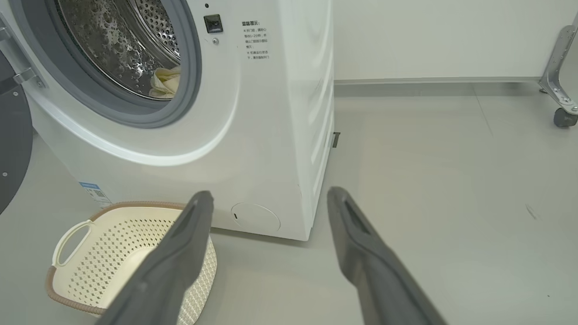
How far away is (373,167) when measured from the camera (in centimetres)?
78.4

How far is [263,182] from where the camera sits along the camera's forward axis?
506mm

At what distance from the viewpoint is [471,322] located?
479 mm

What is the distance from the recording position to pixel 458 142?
81.8cm

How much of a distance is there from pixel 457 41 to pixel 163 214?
0.926m

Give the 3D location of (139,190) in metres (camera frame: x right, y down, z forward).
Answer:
(-0.336, 0.063, 0.626)

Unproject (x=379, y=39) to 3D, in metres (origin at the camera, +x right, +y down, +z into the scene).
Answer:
(0.273, -0.373, 0.888)

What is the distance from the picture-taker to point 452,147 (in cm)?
80.6

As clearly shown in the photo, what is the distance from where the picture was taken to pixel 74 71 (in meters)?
0.485

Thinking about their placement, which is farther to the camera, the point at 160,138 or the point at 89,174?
the point at 89,174

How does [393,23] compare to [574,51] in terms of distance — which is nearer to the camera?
[393,23]

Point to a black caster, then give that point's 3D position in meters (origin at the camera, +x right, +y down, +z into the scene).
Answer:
(564,118), at (0.736, -0.117, 0.792)

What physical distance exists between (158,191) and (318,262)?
37.0cm

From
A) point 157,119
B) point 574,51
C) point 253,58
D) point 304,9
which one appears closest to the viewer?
point 253,58

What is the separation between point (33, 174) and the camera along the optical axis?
96.9cm

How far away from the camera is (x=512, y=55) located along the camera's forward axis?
2.837ft

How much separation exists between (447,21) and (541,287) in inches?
27.26

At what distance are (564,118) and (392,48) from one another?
0.493 m
